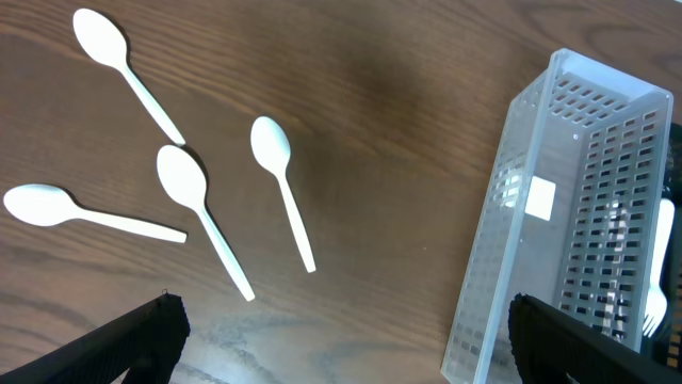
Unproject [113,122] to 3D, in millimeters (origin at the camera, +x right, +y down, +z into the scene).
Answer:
(-231, -70, 344)

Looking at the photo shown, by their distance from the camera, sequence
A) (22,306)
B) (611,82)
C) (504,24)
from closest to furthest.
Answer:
(22,306) < (611,82) < (504,24)

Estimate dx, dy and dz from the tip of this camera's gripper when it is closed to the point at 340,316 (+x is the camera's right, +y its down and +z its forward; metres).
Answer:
(-0.002, 0.088, 0.246)

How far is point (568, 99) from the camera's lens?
0.378m

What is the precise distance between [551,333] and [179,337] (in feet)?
0.308

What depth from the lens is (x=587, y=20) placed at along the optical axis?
1.480 ft

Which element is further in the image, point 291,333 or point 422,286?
point 422,286

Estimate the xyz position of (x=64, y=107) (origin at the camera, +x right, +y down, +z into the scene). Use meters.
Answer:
(-0.277, -0.085, 0.340)

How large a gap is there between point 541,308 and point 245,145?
32.2cm

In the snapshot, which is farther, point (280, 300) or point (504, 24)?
point (504, 24)

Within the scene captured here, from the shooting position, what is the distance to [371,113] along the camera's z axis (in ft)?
1.260

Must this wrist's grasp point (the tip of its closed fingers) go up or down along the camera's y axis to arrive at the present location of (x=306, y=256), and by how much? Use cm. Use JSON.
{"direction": "down", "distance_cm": 3.0}

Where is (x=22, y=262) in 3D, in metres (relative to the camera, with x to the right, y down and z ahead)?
(-0.291, 0.064, 0.311)

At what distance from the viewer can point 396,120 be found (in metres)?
0.387

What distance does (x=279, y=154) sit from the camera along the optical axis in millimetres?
357

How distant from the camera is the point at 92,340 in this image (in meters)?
0.068

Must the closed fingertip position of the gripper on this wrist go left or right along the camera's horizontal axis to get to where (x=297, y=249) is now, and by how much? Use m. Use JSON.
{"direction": "left", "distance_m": 0.045}

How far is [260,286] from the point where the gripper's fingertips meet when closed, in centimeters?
25.9

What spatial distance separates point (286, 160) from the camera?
359 mm

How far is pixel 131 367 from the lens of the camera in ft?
0.265

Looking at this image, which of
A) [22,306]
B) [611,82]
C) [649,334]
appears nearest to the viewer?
[22,306]

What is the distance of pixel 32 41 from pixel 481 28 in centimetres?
49.4

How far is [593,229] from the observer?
1.171ft

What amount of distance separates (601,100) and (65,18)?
0.570 m

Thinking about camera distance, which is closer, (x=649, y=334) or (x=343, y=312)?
(x=343, y=312)

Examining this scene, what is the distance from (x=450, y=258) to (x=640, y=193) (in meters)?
0.185

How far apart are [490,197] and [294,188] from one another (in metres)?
0.208
